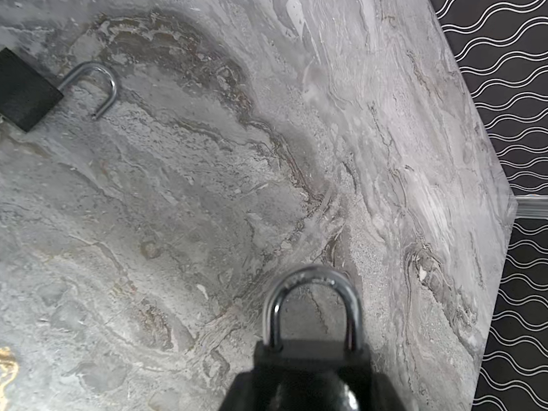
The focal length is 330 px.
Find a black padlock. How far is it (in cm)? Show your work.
Pixel: (310, 376)
Endpoints: (253, 368), (370, 364)
Apparent size = sqrt((370 - 253)**2 + (368 - 364)**2) = 117 px
Physical size ~ 3.0 cm
Depth = focal length * physical size / apparent size = 330 * 3.0 / 117 = 8.5 cm
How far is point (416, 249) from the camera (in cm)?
46.8
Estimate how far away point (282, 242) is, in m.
0.308
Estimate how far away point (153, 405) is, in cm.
23.4
